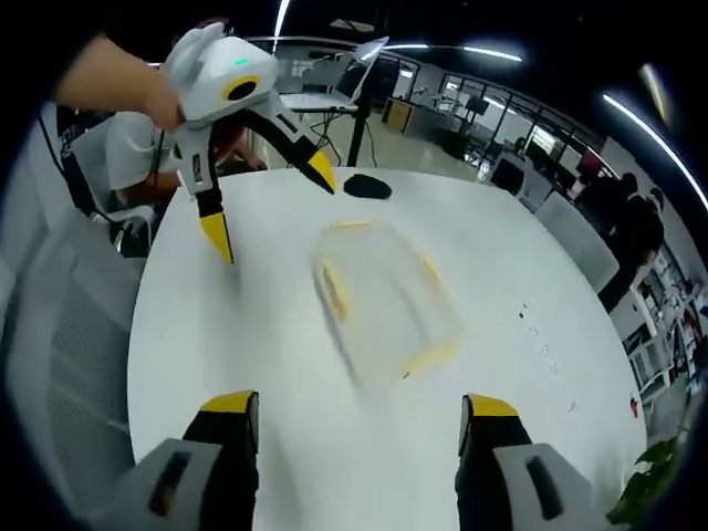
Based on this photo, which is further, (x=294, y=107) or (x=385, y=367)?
(x=294, y=107)

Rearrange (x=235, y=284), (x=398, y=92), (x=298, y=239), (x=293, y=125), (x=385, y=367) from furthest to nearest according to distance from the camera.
(x=398, y=92) > (x=298, y=239) > (x=235, y=284) > (x=385, y=367) > (x=293, y=125)

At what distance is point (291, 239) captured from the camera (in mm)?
343

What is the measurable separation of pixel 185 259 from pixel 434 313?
370 mm

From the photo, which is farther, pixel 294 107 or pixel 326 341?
pixel 294 107

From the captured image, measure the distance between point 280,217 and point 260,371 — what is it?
26.0 cm

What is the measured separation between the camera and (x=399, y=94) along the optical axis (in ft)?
13.349

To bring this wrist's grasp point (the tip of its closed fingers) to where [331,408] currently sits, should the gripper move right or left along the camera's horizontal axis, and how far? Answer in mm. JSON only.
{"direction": "left", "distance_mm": 35}

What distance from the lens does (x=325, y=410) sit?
0.202m

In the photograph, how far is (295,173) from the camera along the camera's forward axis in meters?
0.491

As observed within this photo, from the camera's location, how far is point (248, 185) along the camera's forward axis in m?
0.429

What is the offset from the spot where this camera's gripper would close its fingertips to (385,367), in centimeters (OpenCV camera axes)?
(2.2, 3.9, 11.7)

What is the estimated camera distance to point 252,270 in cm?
29.2

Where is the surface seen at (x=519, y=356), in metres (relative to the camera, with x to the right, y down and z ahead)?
(0.255, 0.116, 0.284)

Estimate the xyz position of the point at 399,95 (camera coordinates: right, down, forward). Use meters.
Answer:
(1.041, -4.371, 4.087)

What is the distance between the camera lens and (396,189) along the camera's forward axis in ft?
1.718

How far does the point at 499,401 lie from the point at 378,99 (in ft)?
20.962

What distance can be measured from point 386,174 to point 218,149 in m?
0.480

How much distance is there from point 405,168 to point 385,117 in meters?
2.466

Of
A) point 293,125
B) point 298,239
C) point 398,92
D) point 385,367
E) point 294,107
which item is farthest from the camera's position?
point 398,92

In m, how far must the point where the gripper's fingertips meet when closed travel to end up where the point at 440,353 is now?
0.093

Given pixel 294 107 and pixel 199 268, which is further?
pixel 294 107

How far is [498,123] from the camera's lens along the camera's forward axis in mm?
3462

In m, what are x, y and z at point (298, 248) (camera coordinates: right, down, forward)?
(-0.084, -0.050, 0.334)

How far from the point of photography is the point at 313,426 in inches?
7.46

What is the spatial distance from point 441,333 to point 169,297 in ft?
1.198

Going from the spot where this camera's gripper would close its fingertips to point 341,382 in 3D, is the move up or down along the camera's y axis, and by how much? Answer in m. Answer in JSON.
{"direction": "down", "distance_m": 0.048}
